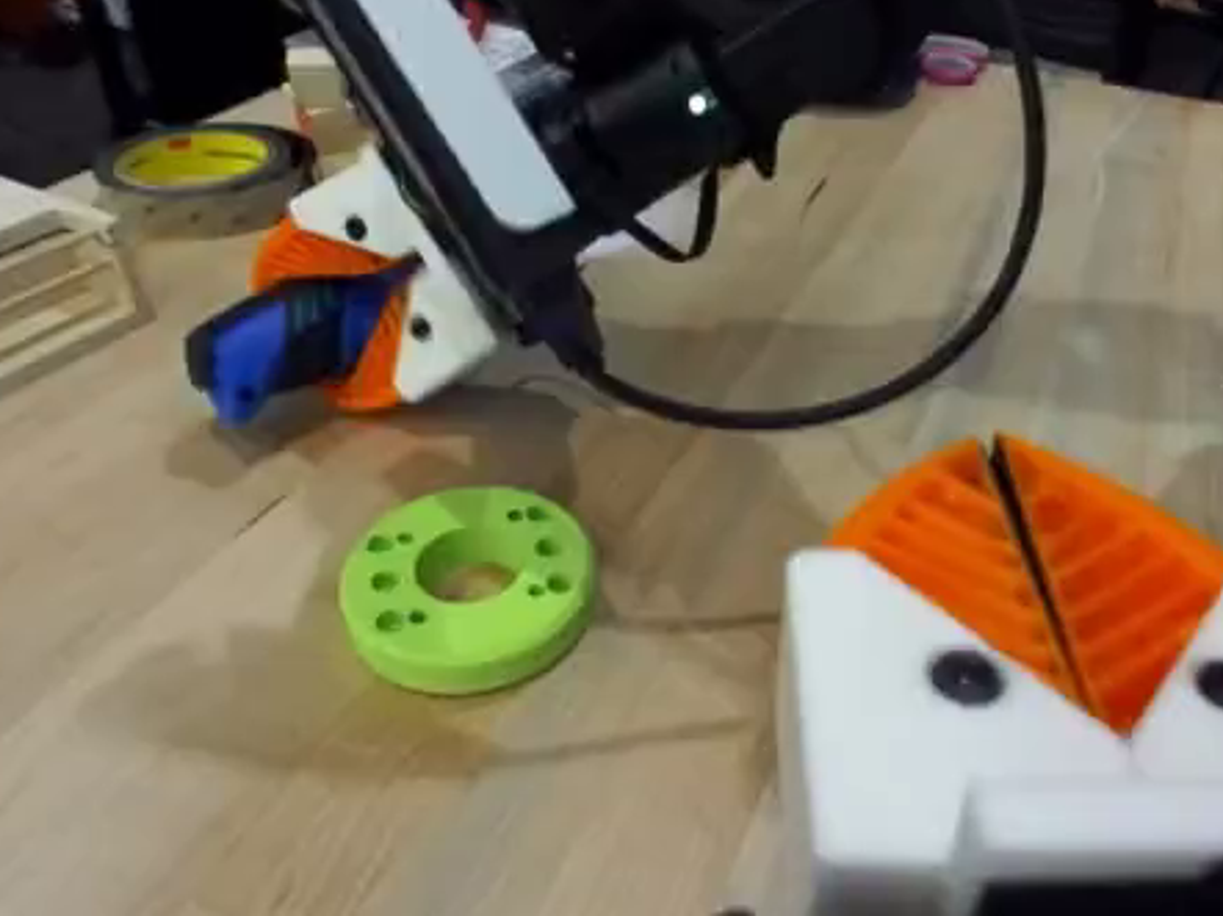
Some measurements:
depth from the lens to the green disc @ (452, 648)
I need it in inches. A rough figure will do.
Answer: 13 inches
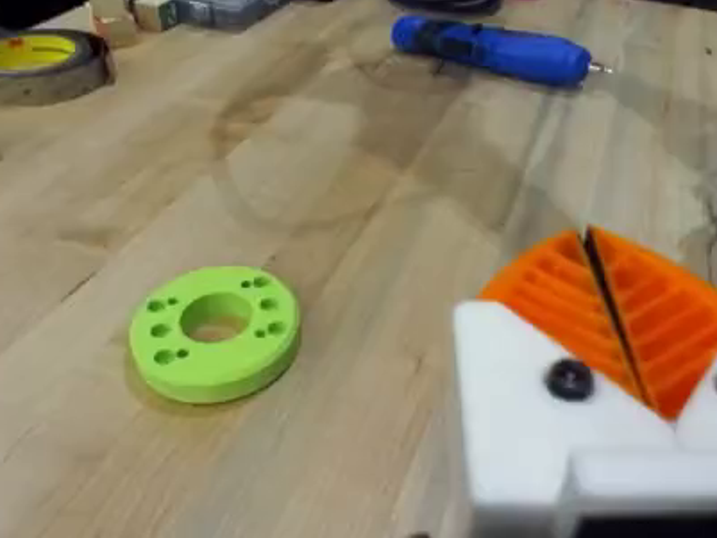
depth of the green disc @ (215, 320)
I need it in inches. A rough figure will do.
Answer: 15 inches
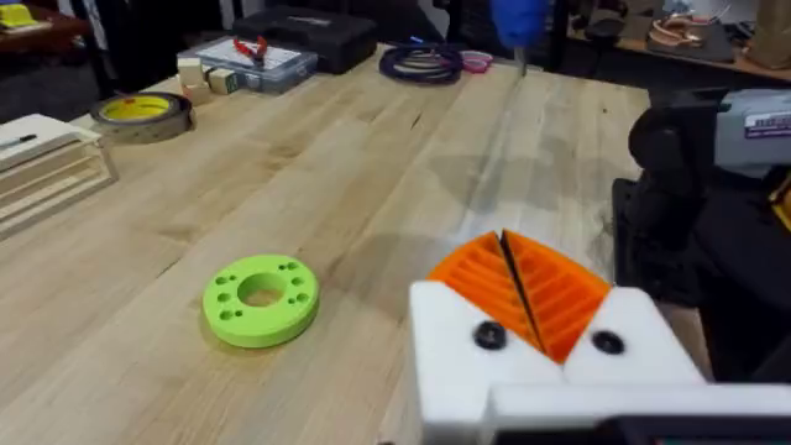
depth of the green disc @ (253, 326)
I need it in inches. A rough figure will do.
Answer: 13 inches
